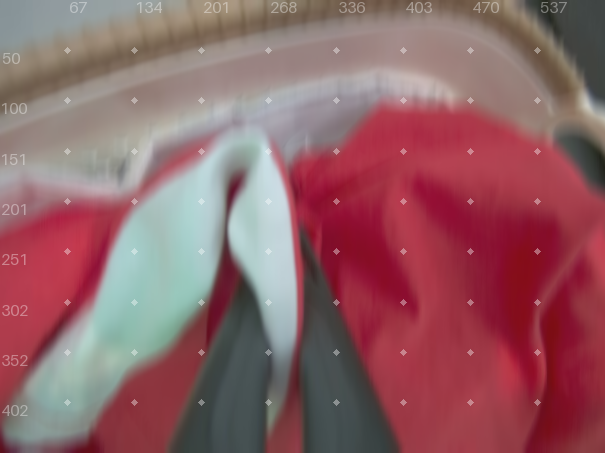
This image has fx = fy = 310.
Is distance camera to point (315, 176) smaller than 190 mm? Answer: Yep
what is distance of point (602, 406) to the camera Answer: 116 mm
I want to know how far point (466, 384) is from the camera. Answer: 117 mm
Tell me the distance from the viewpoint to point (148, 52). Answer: 78 mm
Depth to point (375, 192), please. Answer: 118 mm
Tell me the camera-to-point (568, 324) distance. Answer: 117 mm
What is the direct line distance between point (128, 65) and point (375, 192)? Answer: 91 mm
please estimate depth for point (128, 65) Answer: 78 mm
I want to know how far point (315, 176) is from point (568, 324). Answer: 111 mm
